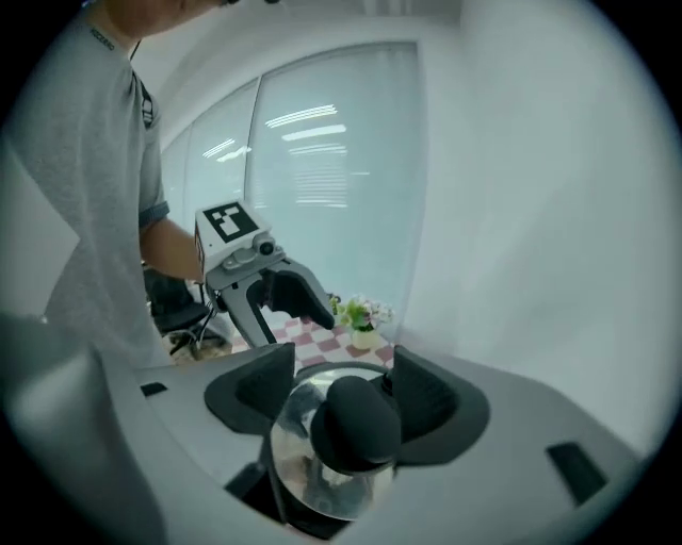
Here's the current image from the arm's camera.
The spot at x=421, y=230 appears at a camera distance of 67.5cm.
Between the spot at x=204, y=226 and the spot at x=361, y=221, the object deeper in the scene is the spot at x=361, y=221.
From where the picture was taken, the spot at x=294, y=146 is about 76.5cm away.
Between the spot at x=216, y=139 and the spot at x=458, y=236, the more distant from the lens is the spot at x=216, y=139.
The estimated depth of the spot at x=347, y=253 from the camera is 82.6cm.
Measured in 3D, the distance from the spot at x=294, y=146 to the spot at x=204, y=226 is 90.3cm.
